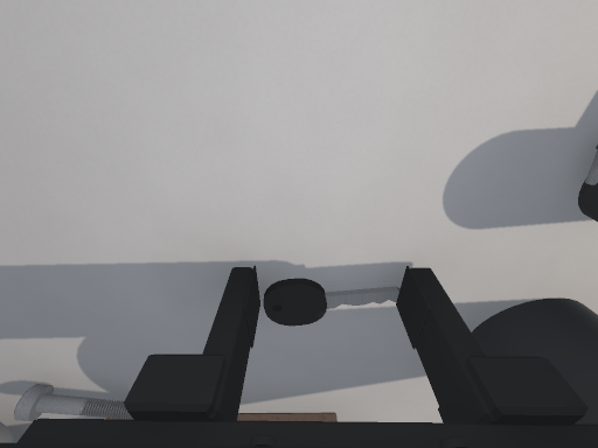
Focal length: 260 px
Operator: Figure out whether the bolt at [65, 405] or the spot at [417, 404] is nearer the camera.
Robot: The bolt at [65, 405]
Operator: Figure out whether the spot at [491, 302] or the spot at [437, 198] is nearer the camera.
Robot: The spot at [437, 198]
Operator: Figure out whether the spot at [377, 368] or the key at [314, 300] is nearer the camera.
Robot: The key at [314, 300]
